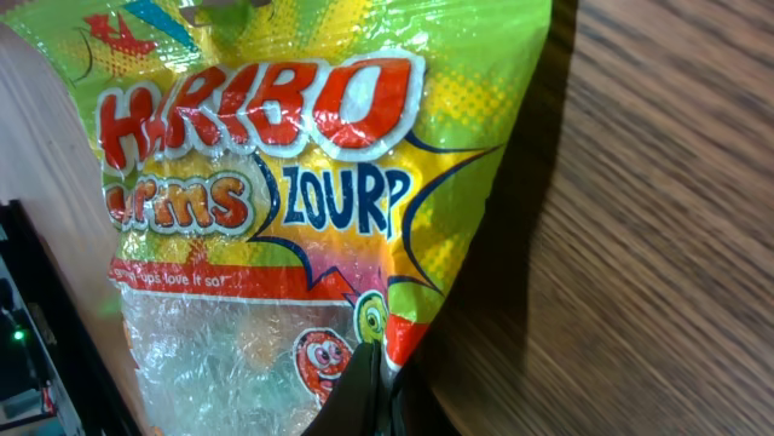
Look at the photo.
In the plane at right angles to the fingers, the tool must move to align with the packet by 0.019 metres to the left and 0.054 metres up.
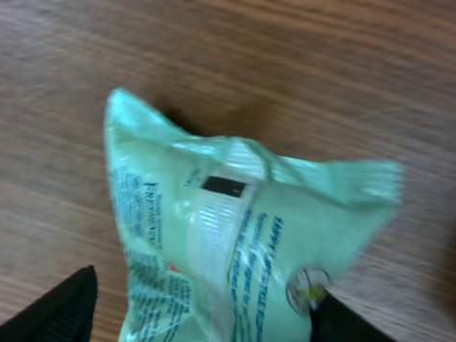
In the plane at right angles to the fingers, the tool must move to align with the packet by 0.016 metres to the right and 0.023 metres up.
